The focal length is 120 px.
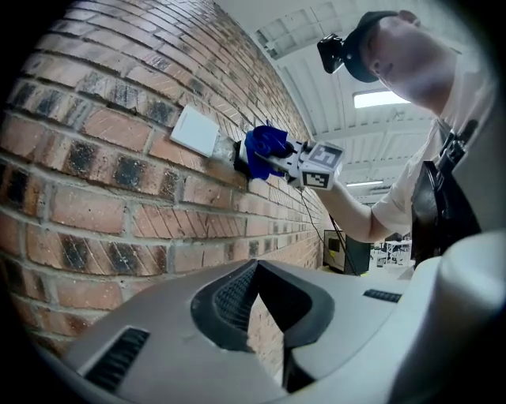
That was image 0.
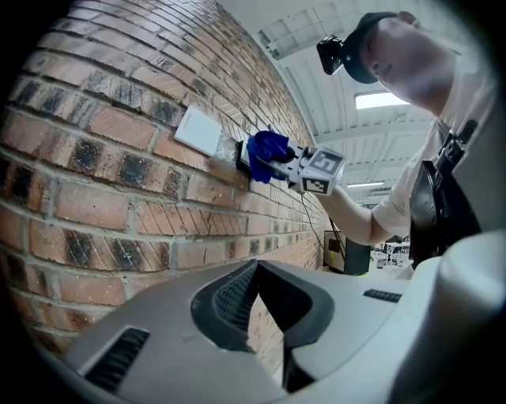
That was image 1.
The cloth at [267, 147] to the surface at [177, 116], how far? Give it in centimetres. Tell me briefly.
19.2 centimeters

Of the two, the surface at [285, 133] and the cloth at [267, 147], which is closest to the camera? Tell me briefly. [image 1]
The cloth at [267, 147] is in front.

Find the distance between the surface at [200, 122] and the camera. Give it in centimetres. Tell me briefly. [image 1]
20.8 centimeters or so.

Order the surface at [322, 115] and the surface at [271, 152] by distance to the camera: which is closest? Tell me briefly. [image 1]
The surface at [271, 152] is nearer the lens.

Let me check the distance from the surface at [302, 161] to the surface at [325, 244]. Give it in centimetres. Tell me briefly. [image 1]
Somewhere around 149.9 centimeters.

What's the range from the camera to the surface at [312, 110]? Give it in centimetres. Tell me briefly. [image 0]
About 144.1 centimeters.

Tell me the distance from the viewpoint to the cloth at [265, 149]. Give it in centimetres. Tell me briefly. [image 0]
Close to 23.2 centimeters.

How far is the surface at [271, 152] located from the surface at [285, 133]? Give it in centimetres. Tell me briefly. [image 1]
It comes to 49.6 centimeters.

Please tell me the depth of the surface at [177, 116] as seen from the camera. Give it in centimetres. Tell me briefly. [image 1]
Around 17.5 centimeters.

